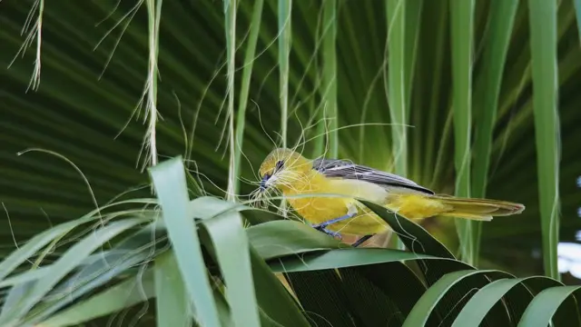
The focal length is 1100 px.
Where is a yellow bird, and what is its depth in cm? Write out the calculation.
Location: (362, 188)
Opposite edges: (260, 181), (520, 212)
Apparent span = √((520 - 260)² + (212 - 181)²) = 262 px
Real span ≈ 18.0 cm
Depth = focal length × real span / apparent span = 1100 × 18.0 / 262 = 75.6 cm
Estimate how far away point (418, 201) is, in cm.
78.2
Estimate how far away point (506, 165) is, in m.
0.897
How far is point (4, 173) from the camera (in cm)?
85.9
